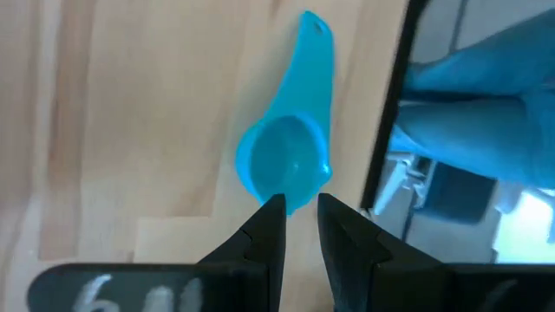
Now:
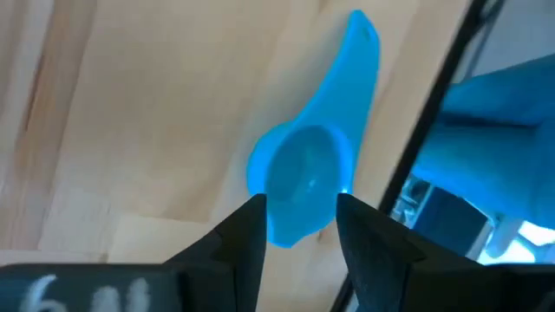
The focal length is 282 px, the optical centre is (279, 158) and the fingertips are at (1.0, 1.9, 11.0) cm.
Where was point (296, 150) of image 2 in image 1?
[274, 138]
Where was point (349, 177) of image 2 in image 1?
[326, 157]
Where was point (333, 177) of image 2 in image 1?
[312, 158]
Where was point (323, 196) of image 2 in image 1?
[306, 176]
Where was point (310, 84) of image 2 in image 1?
[277, 80]
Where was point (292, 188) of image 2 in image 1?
[277, 172]
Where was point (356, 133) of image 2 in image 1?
[324, 118]
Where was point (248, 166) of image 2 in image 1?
[236, 161]
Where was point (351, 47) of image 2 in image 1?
[305, 43]
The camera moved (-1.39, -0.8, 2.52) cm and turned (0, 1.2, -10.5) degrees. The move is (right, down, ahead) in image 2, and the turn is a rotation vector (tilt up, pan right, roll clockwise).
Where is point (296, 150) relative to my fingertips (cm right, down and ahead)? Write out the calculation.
Match in image 1: (274, 138)
Lens distortion: small
Without the rotation = (274, 138) rotated by (0, -1.2, 10.5) degrees = (272, 137)
Shift in x = 272 - 296 = -24 px
Pixels from centre = 272 - 279 = -7 px
Depth = (focal length * move right - pixels from centre * move ahead) / shift = (282 * (-1.39) - (-7) * 2.52) / (-24) = (-391.98 - (-17.64)) / (-24) = -374.34 / (-24) = 15.6 cm
Right of the camera = (x - centre x) * depth / focal length = (296 - 279) * 15.6 / 282 = 0.9 cm
Down from the camera = (y - centre y) * depth / focal length = (150 - 158) * 15.6 / 282 = -0.4 cm
From the fingertips = (right, down, depth) - fingertips = (0.9, -0.4, 15.6) - (1.0, 1.9, 11.0) = (-0.1, -2.3, 4.6) cm
Between the fingers? no
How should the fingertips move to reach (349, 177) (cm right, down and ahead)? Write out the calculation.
Match in image 1: (326, 157)
Lens distortion: small
Without the rotation = (326, 157) rotated by (0, -1.2, 10.5) degrees = (319, 165)
Shift in x = 319 - 349 = -30 px
Pixels from centre = 319 - 279 = 40 px
Depth = (focal length * move right - pixels from centre * move ahead) / shift = (282 * (-1.39) - 40 * 2.52) / (-30) = (-391.98 - 100.8) / (-30) = -492.78 / (-30) = 16.4 cm
Right of the camera = (x - centre x) * depth / focal length = (349 - 279) * 16.4 / 282 = 4.1 cm
Down from the camera = (y - centre y) * depth / focal length = (177 - 158) * 16.4 / 282 = 1.1 cm
From the fingertips = (right, down, depth) - fingertips = (4.1, 1.1, 16.4) - (1.0, 1.9, 11.0) = (3.1, -0.8, 5.4) cm
Between the fingers? no
